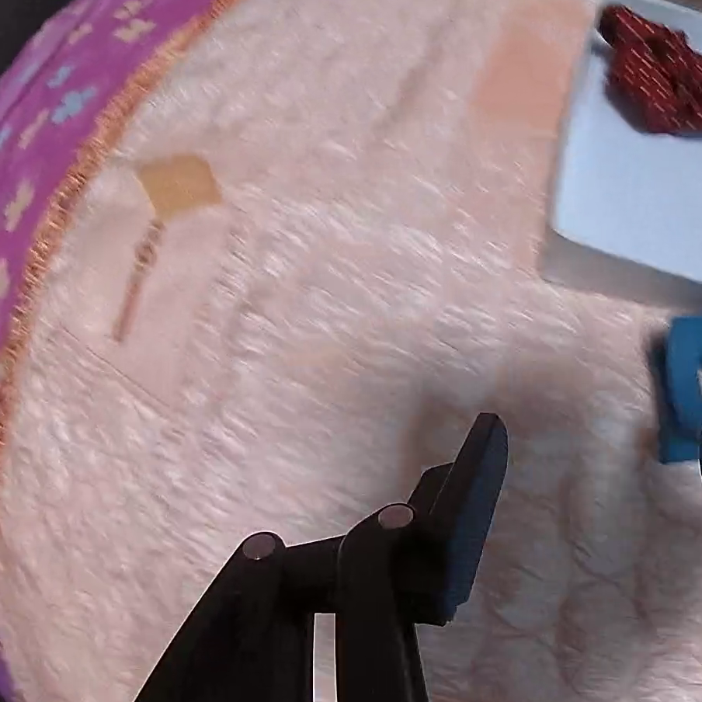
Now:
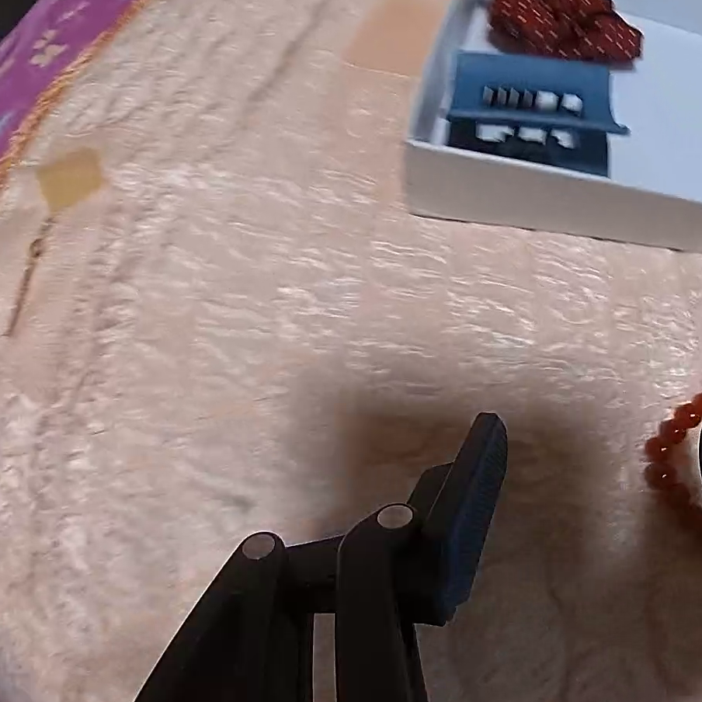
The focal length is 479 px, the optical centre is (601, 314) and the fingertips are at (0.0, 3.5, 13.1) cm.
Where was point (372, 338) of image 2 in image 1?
[505, 393]
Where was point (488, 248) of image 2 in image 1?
[609, 322]
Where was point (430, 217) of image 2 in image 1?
[560, 286]
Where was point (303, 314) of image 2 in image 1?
[448, 368]
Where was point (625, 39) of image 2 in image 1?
out of view
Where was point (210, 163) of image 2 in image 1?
[339, 200]
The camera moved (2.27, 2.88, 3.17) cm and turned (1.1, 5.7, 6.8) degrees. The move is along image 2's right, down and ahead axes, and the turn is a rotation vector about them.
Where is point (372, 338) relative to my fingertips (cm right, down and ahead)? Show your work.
Match in image 1: (505, 393)
Lens distortion: too large to triangulate
Depth by eye ≈ 12.8 cm
Right of the camera ≈ -6.7 cm
Down from the camera ≈ 0.7 cm
From the fingertips = (right, down, depth) - fingertips = (-6.7, 0.7, 12.8) - (0.0, 3.5, 13.1) = (-6.7, -2.8, -0.3) cm
Between the fingers? no
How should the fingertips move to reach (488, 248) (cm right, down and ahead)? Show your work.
Match in image 1: (609, 322)
Lens distortion: small
Without the rotation = (609, 322) rotated by (-1.1, -5.7, -6.8) degrees = (563, 333)
Disparity in y = 333 - 248 = 85 px
Pixels from centre = 333 - 314 = 19 px
Depth = (focal length × move down - pixels from centre × move ahead) / disparity = (479 × 2.88 - 19 × 3.17) / 85 = (1379.52 - 60.23) / 85 = 1319.29 / 85 = 15.5 cm
Right of the camera ≈ -3.8 cm
Down from the camera ≈ -2.2 cm
From the fingertips = (right, down, depth) - fingertips = (-3.8, -2.2, 15.5) - (0.0, 3.5, 13.1) = (-3.8, -5.7, 2.4) cm
Between the fingers? no
